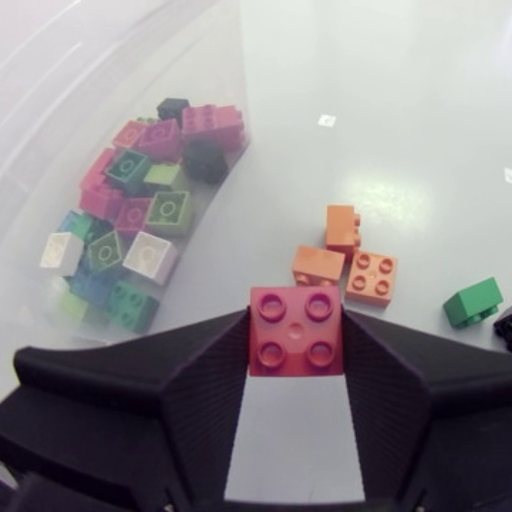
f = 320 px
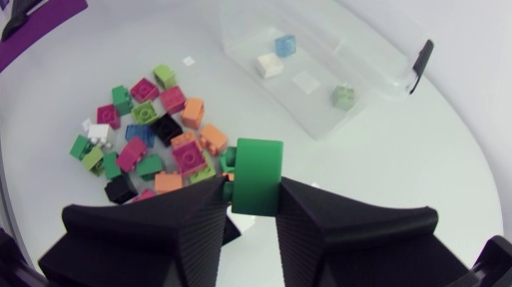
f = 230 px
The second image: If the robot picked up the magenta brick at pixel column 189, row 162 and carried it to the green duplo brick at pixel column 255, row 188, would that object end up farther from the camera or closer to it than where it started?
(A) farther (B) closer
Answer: B
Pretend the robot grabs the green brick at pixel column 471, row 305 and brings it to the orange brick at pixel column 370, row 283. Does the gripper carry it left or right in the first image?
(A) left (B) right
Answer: A
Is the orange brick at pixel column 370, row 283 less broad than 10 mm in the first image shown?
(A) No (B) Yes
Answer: A
